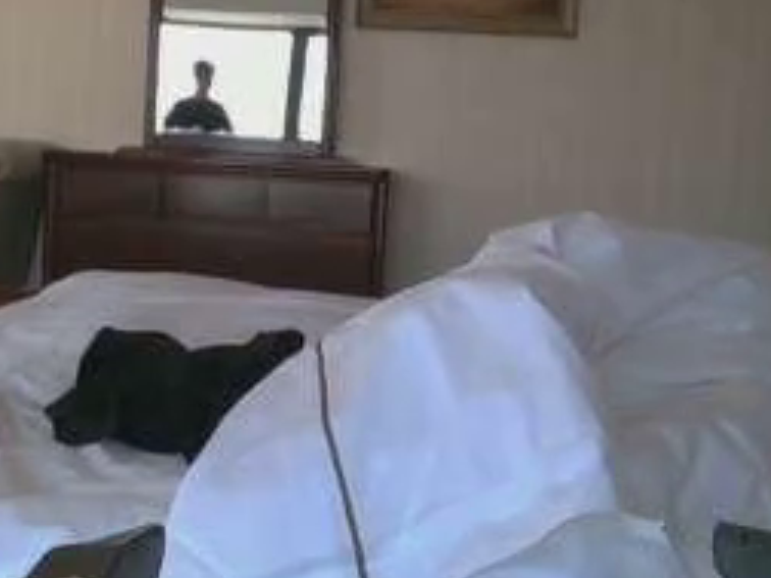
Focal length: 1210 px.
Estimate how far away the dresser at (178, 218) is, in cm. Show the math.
Actual span: about 111.6 cm
Endpoints: (45, 212), (384, 228)
Span in pixels = sqrt((384 - 45)^2 + (228 - 212)^2) = 339 px
Depth = focal length * actual span / span in pixels = 1210 * 111.6 / 339 = 398.3 cm
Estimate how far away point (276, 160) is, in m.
4.010
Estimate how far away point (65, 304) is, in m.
2.048
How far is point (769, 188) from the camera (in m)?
4.274
